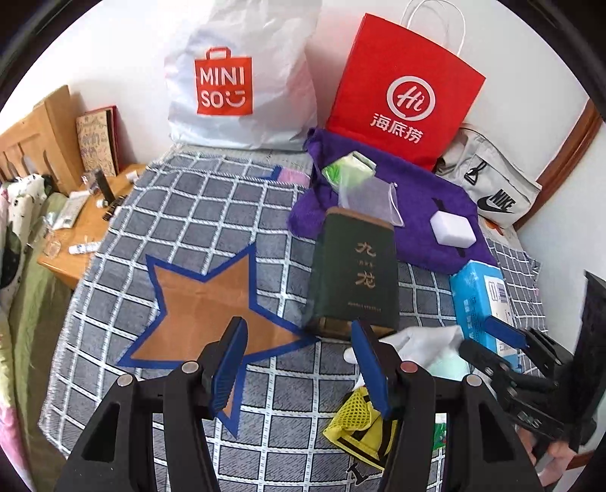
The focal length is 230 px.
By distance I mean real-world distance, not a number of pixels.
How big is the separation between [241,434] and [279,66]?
0.390 meters

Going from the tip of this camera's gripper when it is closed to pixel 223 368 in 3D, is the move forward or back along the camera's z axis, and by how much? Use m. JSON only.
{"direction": "back", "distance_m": 0.053}

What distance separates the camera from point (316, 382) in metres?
0.204

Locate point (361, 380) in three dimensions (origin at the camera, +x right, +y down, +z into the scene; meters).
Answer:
(0.060, 0.115, 0.201)

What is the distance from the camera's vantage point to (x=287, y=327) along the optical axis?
22.5cm

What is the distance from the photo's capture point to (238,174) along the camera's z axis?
0.312 metres

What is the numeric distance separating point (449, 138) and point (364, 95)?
0.588 feet

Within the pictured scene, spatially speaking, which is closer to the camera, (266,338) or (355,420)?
(355,420)

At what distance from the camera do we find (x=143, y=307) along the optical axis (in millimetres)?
197

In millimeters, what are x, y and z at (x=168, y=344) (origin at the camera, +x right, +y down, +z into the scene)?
(-125, 78, 188)

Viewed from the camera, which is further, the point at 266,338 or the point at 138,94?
the point at 138,94

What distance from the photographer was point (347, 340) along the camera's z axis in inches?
8.99

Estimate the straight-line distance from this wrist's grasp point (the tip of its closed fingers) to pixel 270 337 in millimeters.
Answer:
97

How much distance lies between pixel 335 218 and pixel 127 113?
2.054 ft

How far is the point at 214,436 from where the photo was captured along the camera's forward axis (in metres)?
0.156

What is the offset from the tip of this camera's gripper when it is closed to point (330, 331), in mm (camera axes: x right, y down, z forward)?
(30, 30, 81)

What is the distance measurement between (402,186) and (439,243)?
0.420 feet

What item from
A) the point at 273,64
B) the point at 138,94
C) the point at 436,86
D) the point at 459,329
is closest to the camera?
the point at 459,329

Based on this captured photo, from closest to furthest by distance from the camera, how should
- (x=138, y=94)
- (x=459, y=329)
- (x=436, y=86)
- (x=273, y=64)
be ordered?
(x=459, y=329) < (x=273, y=64) < (x=436, y=86) < (x=138, y=94)

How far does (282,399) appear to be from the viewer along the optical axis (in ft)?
0.613

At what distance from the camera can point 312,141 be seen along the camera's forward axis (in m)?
0.332

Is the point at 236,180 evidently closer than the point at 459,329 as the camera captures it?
No

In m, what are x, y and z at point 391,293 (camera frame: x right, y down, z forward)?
(0.082, 0.027, 0.197)

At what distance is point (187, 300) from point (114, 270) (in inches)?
3.96

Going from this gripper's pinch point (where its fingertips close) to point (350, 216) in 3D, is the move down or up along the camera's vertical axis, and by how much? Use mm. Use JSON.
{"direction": "up", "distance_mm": 83}

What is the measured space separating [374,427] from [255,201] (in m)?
0.293

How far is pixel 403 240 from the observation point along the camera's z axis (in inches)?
10.63
